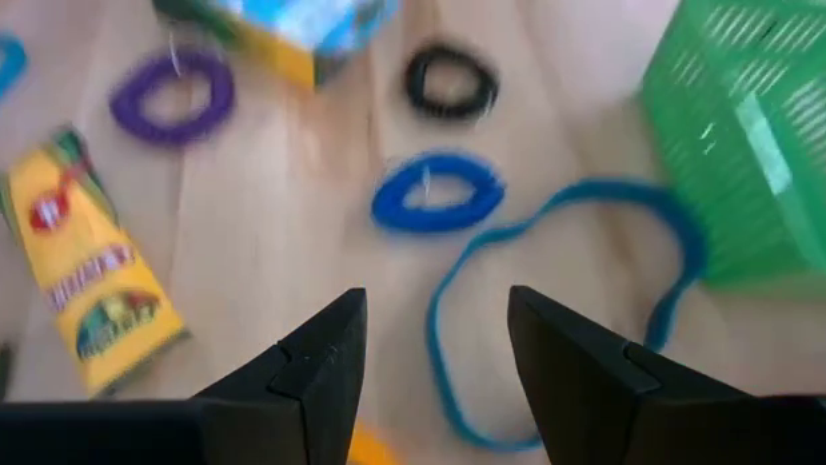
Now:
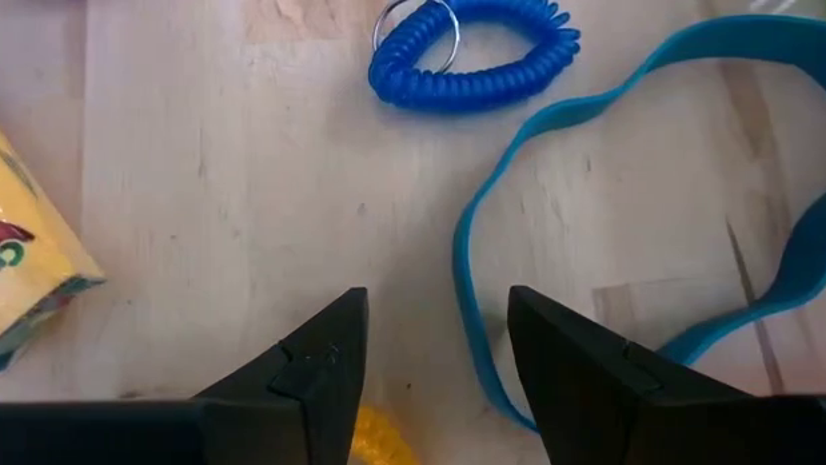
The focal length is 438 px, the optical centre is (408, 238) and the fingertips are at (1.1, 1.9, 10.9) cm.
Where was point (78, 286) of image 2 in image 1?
[180, 337]
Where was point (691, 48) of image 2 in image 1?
[578, 196]
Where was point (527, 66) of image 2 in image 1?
[473, 204]
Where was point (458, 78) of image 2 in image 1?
[429, 210]
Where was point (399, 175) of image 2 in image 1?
[389, 273]
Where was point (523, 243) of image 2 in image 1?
[474, 325]
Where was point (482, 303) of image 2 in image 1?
[447, 365]
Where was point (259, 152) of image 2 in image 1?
[296, 253]
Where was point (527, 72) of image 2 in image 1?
[474, 207]
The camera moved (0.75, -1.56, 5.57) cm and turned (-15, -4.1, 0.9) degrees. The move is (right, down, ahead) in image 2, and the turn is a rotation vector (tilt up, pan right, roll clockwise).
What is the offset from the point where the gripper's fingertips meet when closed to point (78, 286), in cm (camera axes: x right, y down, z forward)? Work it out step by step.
Match in image 1: (180, 337)
Lens distortion: small
With the camera's turn undone = (180, 337) rotated by (15, 4.1, -0.9) degrees = (224, 222)
Parallax in x = 224 - 78 = 146 px
Pixels from centre = 224 - 408 = -184 px
Depth = (focal length · move right - pixels from centre · move ahead) / parallax = (438 · 0.75 - (-184) · 5.57) / 146 = (328.5 - (-1024.88)) / 146 = 1353.38 / 146 = 9.3 cm
Right of the camera = (x - centre x) · depth / focal length = (78 - 408) · 9.3 / 438 = -7.0 cm
Down from the camera = (y - centre y) · depth / focal length = (286 - 238) · 9.3 / 438 = 1.0 cm
Offset = (right, down, depth) - fingertips = (-7.0, 1.0, 9.3) - (1.1, 1.9, 10.9) = (-8.1, -0.9, -1.6) cm
Would closing now pinch that exact spot? no
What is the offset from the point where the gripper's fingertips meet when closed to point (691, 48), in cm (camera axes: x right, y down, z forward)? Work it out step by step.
Match in image 1: (578, 196)
Lens distortion: small
With the camera's turn undone = (578, 196) rotated by (15, 4.1, -0.9) degrees = (626, 68)
Parallax in x = 626 - 691 = -65 px
Pixels from centre = 626 - 408 = 218 px
Depth = (focal length · move right - pixels from centre · move ahead) / parallax = (438 · 0.75 - 218 · 5.57) / (-65) = (328.5 - 1214.26) / (-65) = -885.76 / (-65) = 13.6 cm
Right of the camera ≈ 9.0 cm
Down from the camera ≈ -6.0 cm
Offset = (right, down, depth) - fingertips = (9.0, -6.0, 13.6) - (1.1, 1.9, 10.9) = (7.9, -7.9, 2.7) cm
Would closing now pinch that exact spot? no
